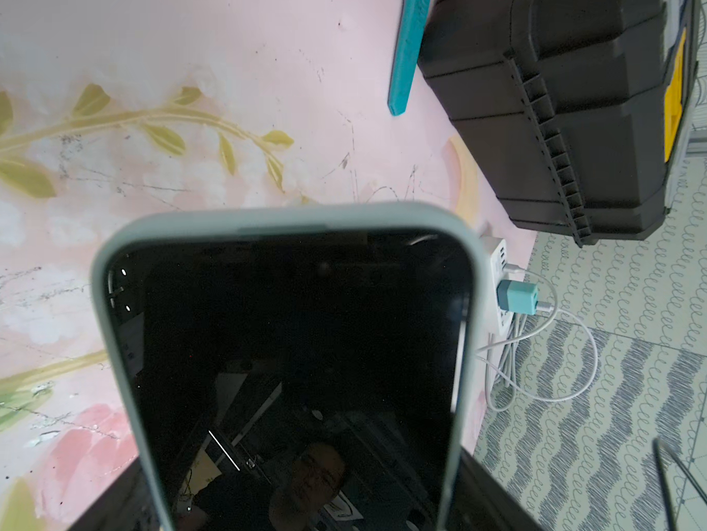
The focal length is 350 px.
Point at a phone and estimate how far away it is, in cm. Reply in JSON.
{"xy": [337, 495], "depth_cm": 8.9}
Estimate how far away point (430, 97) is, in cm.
39.6
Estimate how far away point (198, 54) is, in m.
0.228
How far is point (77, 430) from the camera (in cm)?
21.6
